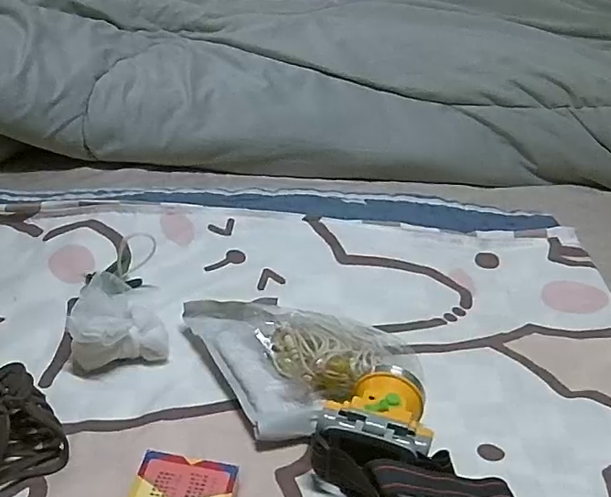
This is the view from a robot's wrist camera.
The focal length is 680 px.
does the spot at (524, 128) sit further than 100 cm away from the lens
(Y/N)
N.
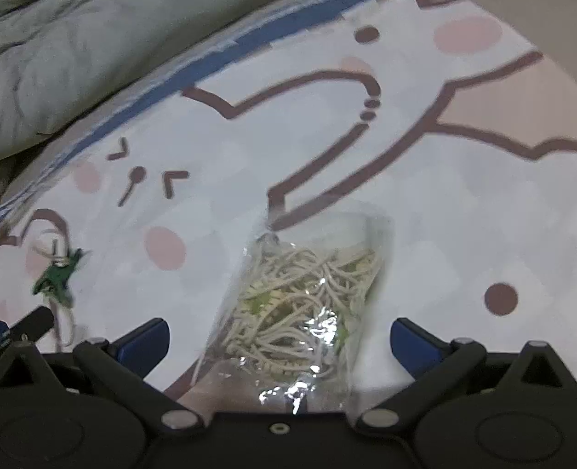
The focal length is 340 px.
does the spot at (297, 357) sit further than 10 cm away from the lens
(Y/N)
Y.
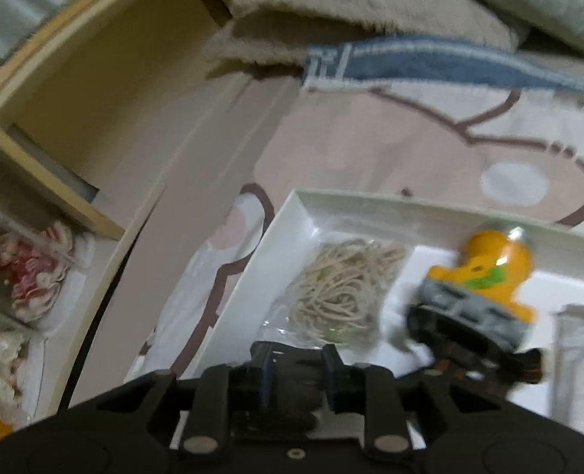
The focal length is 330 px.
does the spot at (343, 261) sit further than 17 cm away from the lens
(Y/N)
Y.
